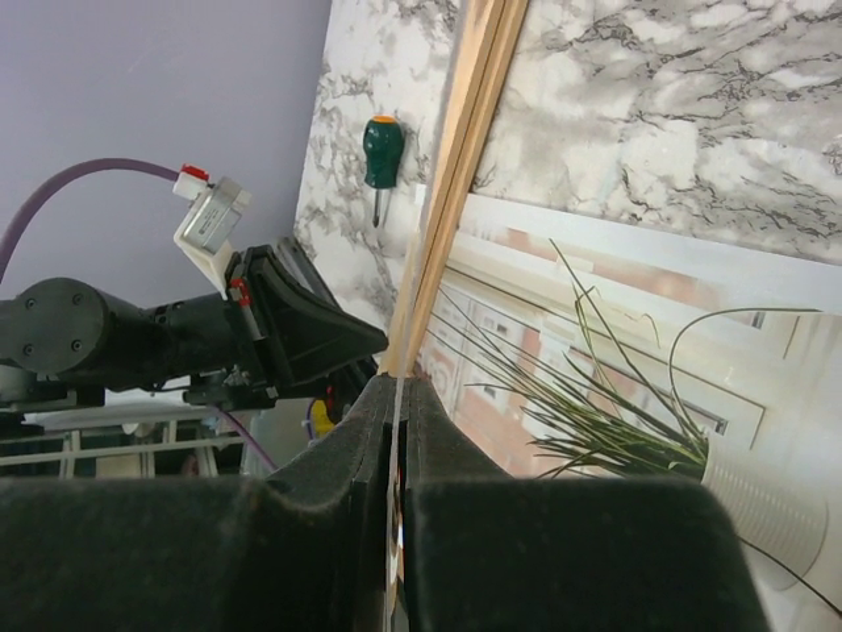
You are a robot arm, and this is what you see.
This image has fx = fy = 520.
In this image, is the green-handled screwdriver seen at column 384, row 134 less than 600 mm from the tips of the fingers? Yes.
